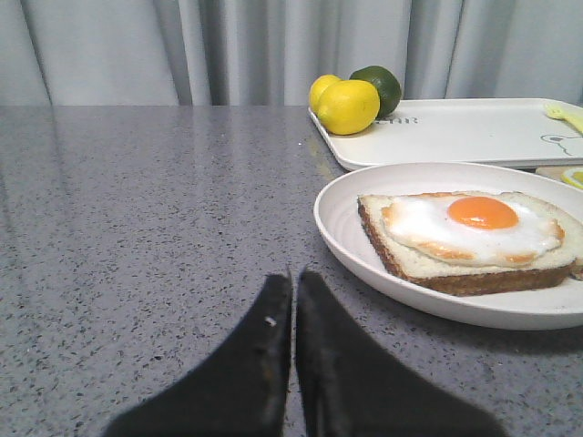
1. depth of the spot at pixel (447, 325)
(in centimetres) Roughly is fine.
Approximately 23 centimetres.
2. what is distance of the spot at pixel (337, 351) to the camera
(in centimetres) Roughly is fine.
Approximately 8 centimetres.
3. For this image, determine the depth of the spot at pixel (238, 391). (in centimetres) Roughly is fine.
Approximately 7 centimetres.
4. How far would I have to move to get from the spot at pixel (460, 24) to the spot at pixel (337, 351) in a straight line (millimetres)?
Approximately 701 millimetres.
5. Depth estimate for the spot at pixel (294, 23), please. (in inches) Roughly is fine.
Approximately 26 inches.
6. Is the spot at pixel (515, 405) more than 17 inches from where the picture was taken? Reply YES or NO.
NO.
